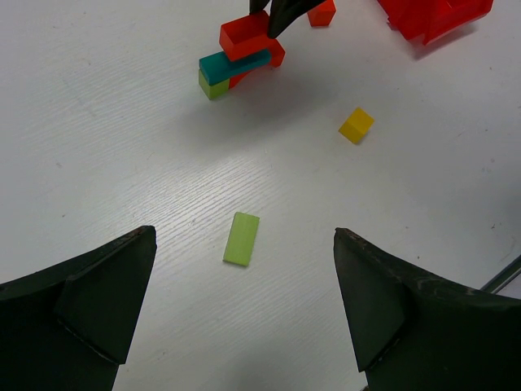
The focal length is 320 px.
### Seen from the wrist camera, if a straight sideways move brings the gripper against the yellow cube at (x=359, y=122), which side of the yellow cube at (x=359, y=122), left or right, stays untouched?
Right

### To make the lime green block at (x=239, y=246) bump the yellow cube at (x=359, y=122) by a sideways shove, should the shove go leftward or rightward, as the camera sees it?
Rightward

